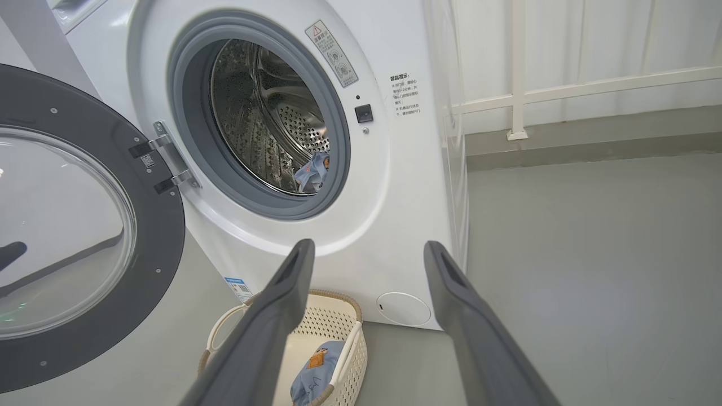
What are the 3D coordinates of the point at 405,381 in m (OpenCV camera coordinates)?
(0.087, 0.349, 0.520)

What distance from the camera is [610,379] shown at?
424 millimetres

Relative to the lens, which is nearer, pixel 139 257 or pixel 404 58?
pixel 404 58

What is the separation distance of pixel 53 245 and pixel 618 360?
0.944m

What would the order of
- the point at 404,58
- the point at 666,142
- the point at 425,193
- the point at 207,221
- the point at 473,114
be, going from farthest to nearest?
the point at 473,114
the point at 666,142
the point at 207,221
the point at 425,193
the point at 404,58

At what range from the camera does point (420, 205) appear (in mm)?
412

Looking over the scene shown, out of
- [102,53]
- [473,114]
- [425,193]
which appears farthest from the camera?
[473,114]

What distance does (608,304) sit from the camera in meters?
0.527

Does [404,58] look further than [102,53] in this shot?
No

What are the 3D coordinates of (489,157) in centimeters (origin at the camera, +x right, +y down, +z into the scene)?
(49.8, -16.1, 106.1)

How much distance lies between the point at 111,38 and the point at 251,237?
429 millimetres

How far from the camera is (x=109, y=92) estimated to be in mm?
505

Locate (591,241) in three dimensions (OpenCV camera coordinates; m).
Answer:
(0.573, 0.105, 0.667)

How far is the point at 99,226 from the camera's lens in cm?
45.1

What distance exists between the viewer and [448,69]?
42.5cm

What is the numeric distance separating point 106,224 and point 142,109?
22.5 cm

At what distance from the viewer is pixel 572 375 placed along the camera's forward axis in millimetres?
447

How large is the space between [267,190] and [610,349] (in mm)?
718

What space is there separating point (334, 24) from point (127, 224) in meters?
0.479

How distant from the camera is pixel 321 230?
54.1 cm

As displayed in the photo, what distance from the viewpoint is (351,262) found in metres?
0.533

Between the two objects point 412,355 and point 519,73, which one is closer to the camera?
point 412,355

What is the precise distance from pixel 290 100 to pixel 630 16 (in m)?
1.082
